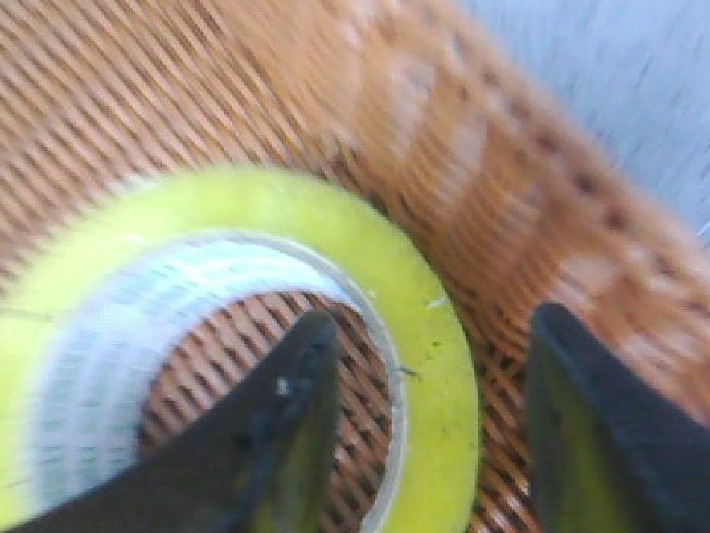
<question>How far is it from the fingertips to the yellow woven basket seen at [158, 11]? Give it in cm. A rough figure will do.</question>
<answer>About 17 centimetres</answer>
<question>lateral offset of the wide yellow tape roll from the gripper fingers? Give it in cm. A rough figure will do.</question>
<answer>8 centimetres left</answer>
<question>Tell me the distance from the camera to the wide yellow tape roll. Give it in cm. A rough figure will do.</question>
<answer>About 16 centimetres</answer>
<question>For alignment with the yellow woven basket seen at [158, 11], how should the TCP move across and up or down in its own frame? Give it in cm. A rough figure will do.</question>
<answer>8 centimetres left; 4 centimetres up</answer>
